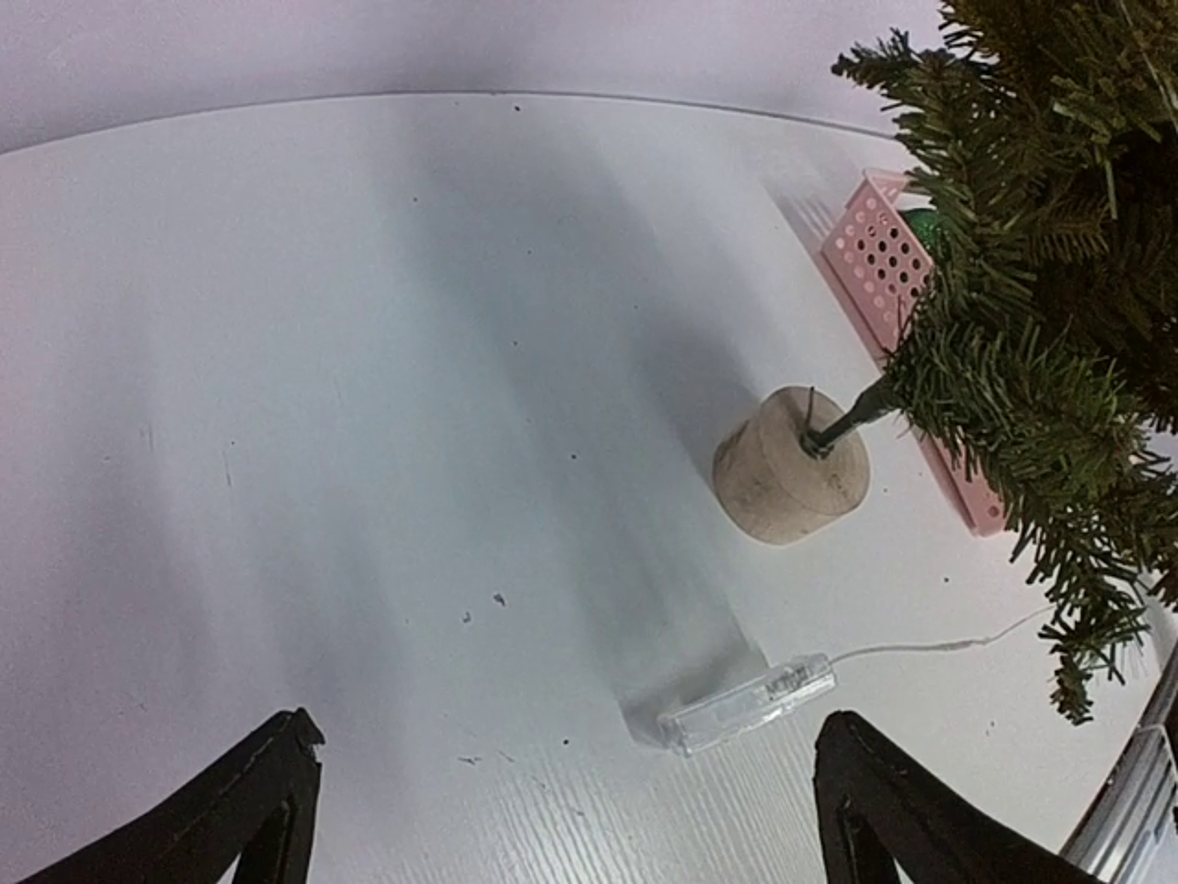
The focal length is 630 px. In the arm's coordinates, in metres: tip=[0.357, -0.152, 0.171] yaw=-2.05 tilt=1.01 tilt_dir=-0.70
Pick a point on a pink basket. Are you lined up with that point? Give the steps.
Pink basket: pixel (880, 266)
Going straight down, the gripper lands at: (438, 756)
Offset right in the picture ≈ 0.282 m
Offset up in the picture ≈ 0.319 m
Picture right, in the arm's axes = (cos(yaw), sin(yaw)) = (cos(-2.05), sin(-2.05)) = (-0.461, -0.887)
Picture up, in the arm's axes = (-sin(yaw), cos(yaw)) = (0.887, -0.461)
Move = offset right × picture right + offset up × picture up = 0.282 × (-0.461, -0.887) + 0.319 × (0.887, -0.461) = (0.153, -0.397) m
Target = tip + move = (0.357, -0.152) + (0.153, -0.397) = (0.510, -0.549) m
Length of the move = √(0.153² + (-0.397)²) = 0.425 m
Lined up (within 0.02 m)? 0.425 ≥ 0.02, so no
